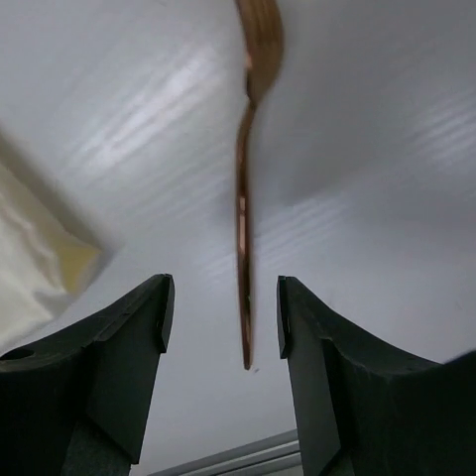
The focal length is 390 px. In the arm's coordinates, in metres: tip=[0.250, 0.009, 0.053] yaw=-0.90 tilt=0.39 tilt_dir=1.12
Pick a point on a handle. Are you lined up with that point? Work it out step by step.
Handle: at (245, 278)
Spot straight below the gripper: (241, 236)
Gap right in the picture ≈ 0.001 m
Gap up in the picture ≈ -0.024 m
Picture right, in the arm's axes = (cos(yaw), sin(yaw)) = (cos(-0.90), sin(-0.90)) = (0.622, -0.783)
Picture up, in the arm's axes = (-sin(yaw), cos(yaw)) = (0.783, 0.622)
Move = gap right × picture right + gap up × picture up = 0.001 × (0.622, -0.783) + (-0.024) × (0.783, 0.622) = (-0.018, -0.016) m
Goal = tip + move = (0.250, 0.009) + (-0.018, -0.016) = (0.232, -0.007) m
Distance to move = √((-0.018)² + (-0.016)²) = 0.024 m
Lined up (within 0.02 m)? 0.024 ≥ 0.02, so no
